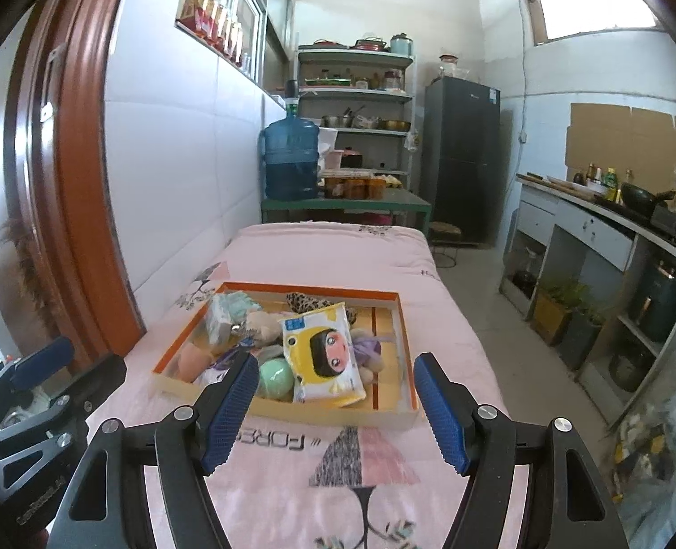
Depth of the pink bed at (334,255) from the viewer, in cm? Return JSON. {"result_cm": 64.7}
I want to know how far pixel (178,254) is from the camera. Report lengths in cm. Return JSON. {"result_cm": 50.4}
Quick one: pixel (367,65) or pixel (255,74), which is farther out from the camera? Return JSON. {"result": "pixel (367,65)"}
What is the depth value of pixel (263,51), in cm? Return JSON. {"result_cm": 115.4}
How far away does pixel (312,85) sit from the point where this was shot, in cm? Return JSON. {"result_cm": 192.7}
